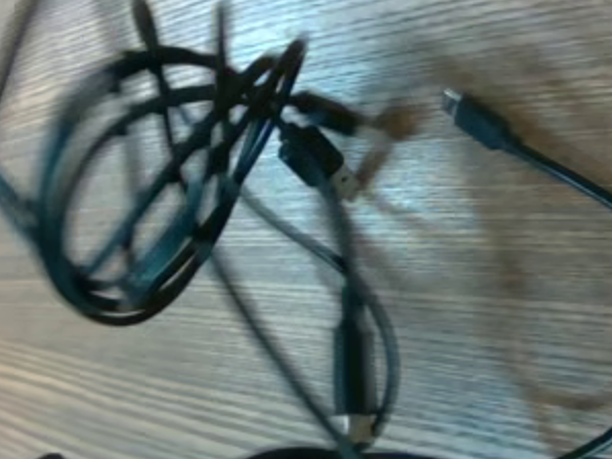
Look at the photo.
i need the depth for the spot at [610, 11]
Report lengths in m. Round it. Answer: 0.17 metres
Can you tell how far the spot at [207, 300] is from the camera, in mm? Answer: 276 millimetres
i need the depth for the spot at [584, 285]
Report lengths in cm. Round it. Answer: 18 centimetres
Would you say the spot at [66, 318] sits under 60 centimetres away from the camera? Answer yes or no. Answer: yes
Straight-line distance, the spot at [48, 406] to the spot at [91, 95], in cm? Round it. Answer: 17 centimetres
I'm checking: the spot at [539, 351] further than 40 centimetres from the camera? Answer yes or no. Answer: no
